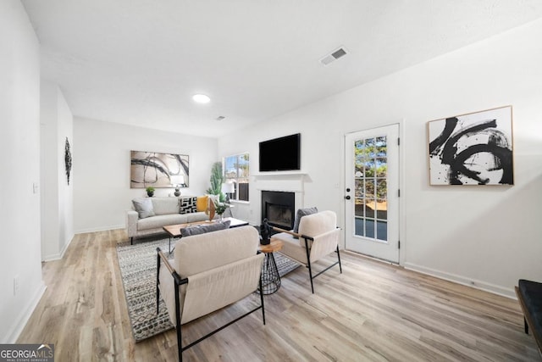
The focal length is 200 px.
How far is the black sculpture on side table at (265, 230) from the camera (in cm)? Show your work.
Edge pixels: (265, 218), (265, 245)
True span ≈ 30.4 cm
Span in the image = 245 − 218 = 27 px
Distance from the camera = focal length × true span ÷ span in the image = 200 × 30.4 ÷ 27 = 225.2 cm
